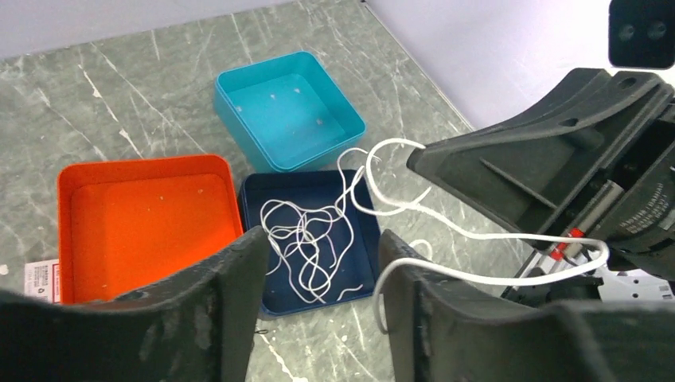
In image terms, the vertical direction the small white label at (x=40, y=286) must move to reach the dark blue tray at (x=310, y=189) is up.
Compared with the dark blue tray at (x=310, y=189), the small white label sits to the left in the photo.
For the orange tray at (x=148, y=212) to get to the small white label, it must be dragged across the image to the left.
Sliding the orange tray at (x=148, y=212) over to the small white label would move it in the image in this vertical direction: down.
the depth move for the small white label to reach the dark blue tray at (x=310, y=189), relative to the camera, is farther
